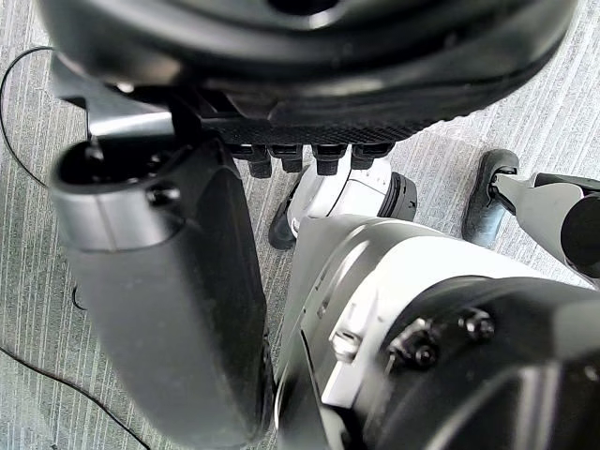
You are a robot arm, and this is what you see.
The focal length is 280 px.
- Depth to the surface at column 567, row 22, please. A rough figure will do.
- From the viewpoint of this photo, the surface at column 567, row 22 is 4cm away.
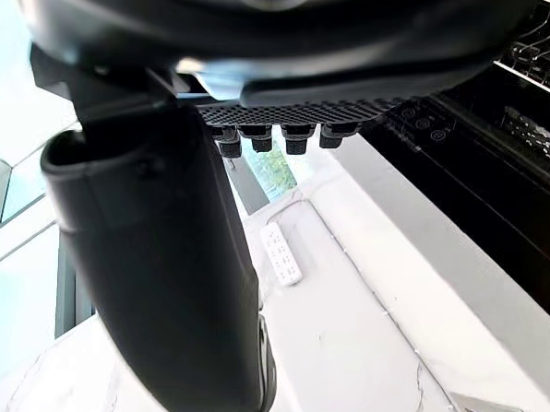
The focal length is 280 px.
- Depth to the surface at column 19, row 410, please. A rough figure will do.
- From the viewpoint of this photo, the surface at column 19, row 410 is 85cm away.
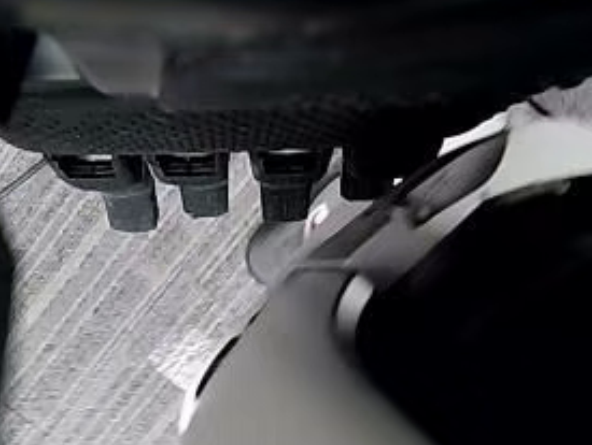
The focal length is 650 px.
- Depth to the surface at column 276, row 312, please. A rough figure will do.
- From the viewpoint of this photo, the surface at column 276, row 312 is 14cm away.
